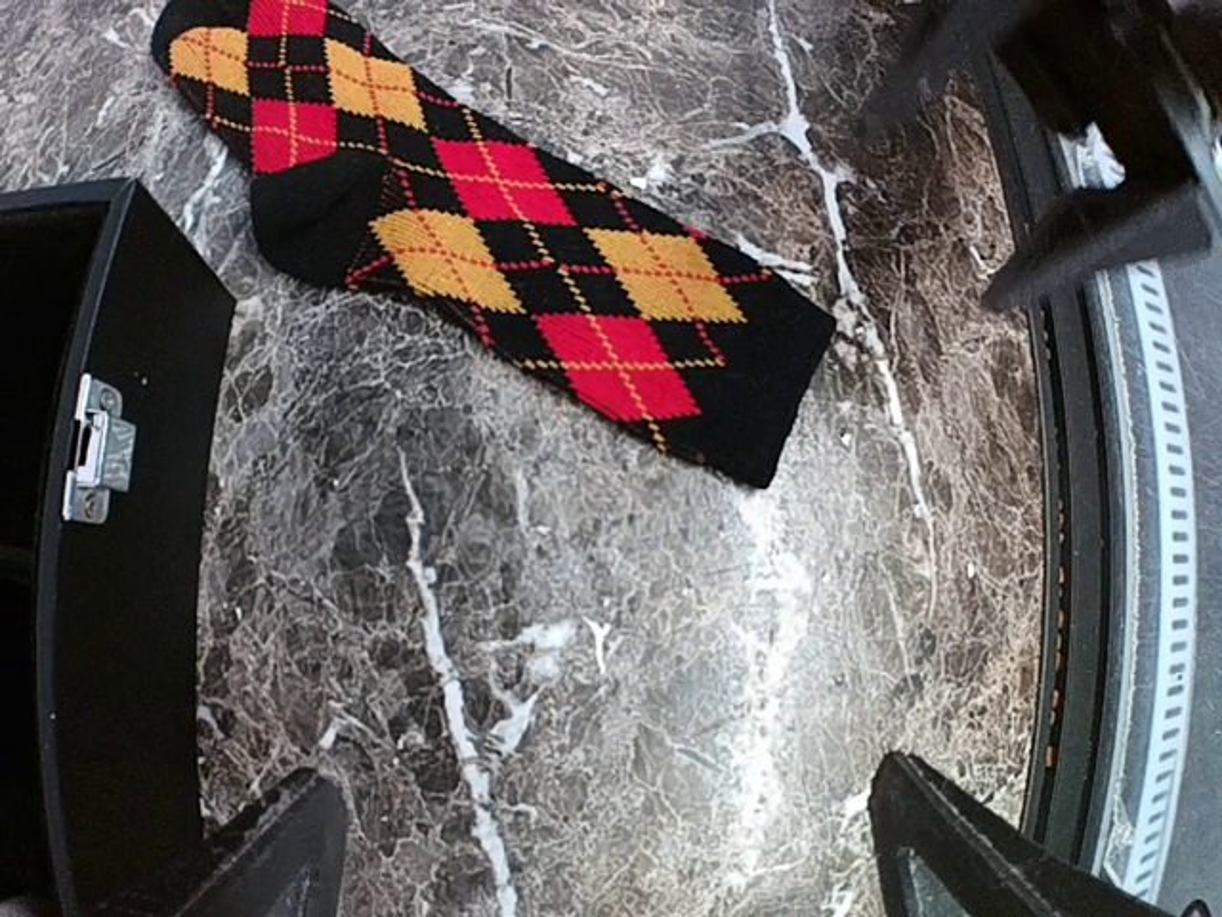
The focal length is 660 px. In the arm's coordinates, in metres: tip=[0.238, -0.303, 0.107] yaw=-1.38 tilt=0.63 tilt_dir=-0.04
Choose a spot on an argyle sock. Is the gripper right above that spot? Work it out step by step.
Argyle sock: pixel (388, 190)
Spot straight below the gripper: (555, 707)
Gap right in the image ≈ -0.056 m
Gap up in the image ≈ 0.162 m
Image right, in the arm's axes = (cos(yaw), sin(yaw)) = (cos(-1.38), sin(-1.38)) = (0.190, -0.982)
Image up, in the arm's axes = (-sin(yaw), cos(yaw)) = (0.982, 0.190)
Move = gap right * image right + gap up * image up = -0.056 * (0.190, -0.982) + 0.162 * (0.982, 0.190) = (0.148, 0.086) m
Target = tip + move = (0.238, -0.303) + (0.148, 0.086) = (0.386, -0.217) m
Distance to move = sqrt(0.148^2 + 0.086^2) = 0.171 m
Lined up (within 0.02 m)? 0.171 >= 0.02, so no
